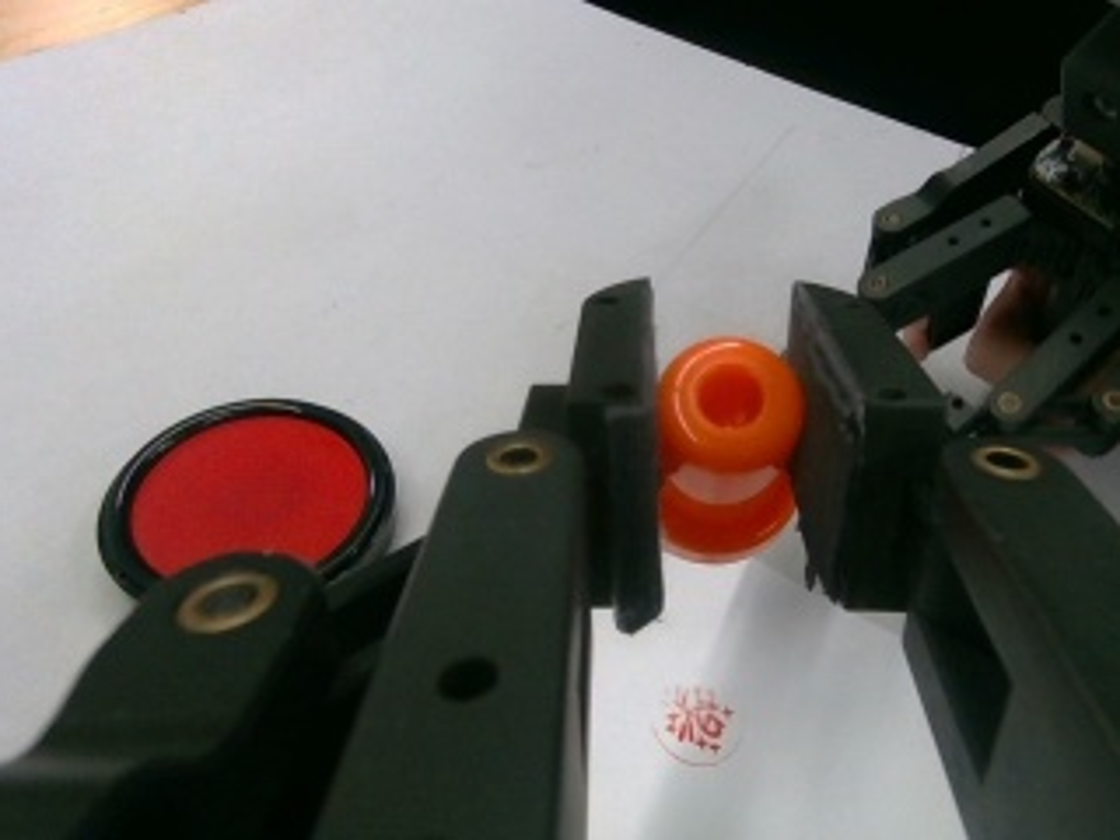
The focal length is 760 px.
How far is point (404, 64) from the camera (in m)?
0.392
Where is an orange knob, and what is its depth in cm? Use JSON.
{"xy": [726, 386], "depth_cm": 10.1}
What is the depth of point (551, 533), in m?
0.064
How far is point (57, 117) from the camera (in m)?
0.303
